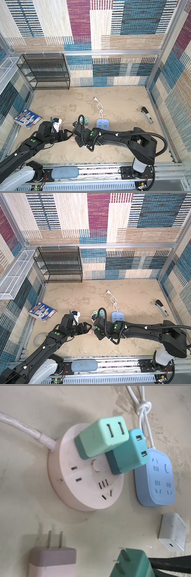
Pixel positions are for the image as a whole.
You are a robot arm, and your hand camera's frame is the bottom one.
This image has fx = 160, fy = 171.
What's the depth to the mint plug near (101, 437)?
It's 0.16 m away.
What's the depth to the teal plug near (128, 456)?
It's 0.19 m away.
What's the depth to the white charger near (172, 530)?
It's 0.31 m away.
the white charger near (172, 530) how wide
Best guess: 0.06 m.
